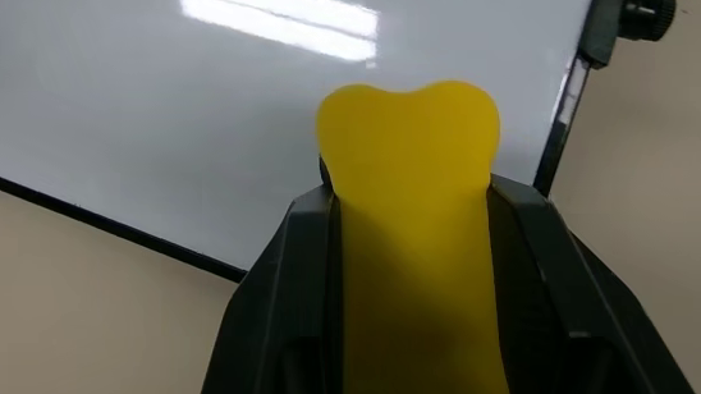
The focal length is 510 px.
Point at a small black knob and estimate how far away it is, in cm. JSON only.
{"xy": [649, 10], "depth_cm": 14.0}
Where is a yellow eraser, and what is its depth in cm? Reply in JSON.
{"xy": [407, 155], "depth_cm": 9.2}
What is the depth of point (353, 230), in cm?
8.8
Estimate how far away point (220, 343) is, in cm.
6.3
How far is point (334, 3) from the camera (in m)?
0.158
